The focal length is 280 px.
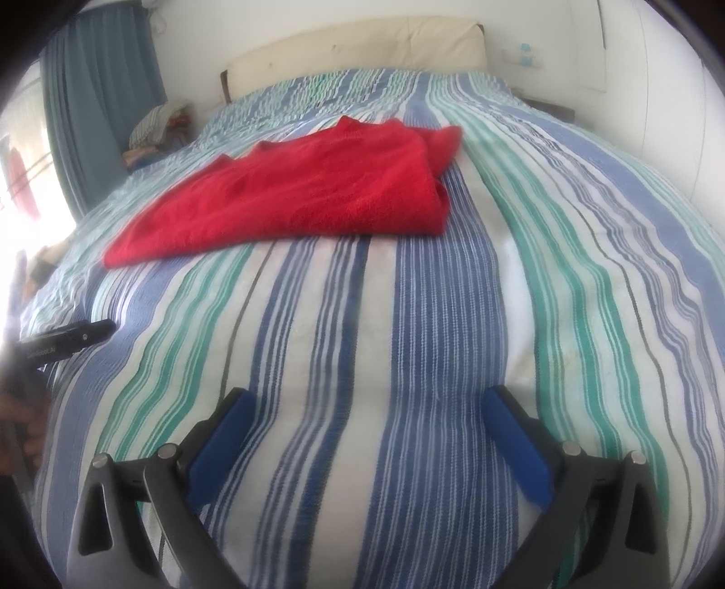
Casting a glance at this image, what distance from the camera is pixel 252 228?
167 millimetres

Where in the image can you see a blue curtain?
(99,104)

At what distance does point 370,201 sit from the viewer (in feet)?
0.520

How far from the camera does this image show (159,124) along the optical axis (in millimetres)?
1327

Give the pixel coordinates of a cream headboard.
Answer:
(357, 45)

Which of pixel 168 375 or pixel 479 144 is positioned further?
pixel 479 144

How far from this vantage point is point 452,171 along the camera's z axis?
20.1cm

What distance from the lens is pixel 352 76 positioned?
3.469ft

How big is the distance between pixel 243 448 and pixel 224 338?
54 mm

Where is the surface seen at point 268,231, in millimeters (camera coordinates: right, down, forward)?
(-61, -50, 164)

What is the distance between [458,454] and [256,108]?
5.551 ft

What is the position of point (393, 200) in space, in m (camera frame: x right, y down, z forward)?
(0.017, -0.066, 0.157)

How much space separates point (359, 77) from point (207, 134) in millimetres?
924

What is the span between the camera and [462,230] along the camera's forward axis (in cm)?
14.5

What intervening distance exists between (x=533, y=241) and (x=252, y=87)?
2.006 m

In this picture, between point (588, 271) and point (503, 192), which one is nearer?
point (588, 271)

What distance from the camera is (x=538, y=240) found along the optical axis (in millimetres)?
132

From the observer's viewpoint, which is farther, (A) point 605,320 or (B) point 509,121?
(B) point 509,121

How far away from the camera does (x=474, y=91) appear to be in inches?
30.15
